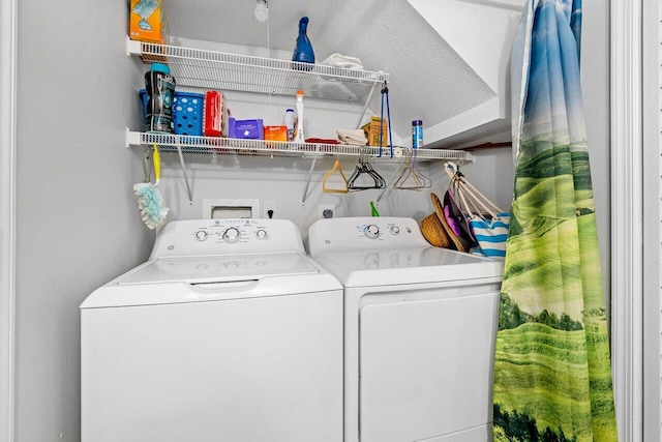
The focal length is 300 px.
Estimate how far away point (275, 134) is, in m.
1.476
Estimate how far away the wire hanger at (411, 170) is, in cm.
201.9
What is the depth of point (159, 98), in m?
1.249
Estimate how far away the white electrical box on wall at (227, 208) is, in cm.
174.0
